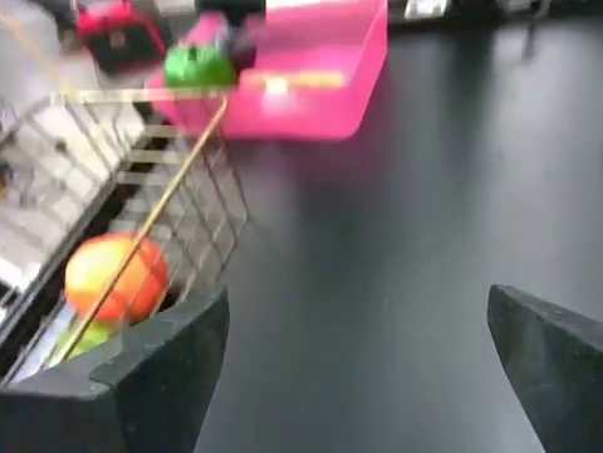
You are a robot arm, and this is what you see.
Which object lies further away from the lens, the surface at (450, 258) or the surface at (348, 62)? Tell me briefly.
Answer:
The more distant is the surface at (348, 62).
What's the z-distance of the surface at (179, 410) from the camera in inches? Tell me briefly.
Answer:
3.1 inches from the camera.
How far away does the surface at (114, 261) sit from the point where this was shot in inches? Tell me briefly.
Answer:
It's roughly 12.6 inches from the lens.
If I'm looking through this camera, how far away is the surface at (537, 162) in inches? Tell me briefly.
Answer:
Around 13.4 inches.
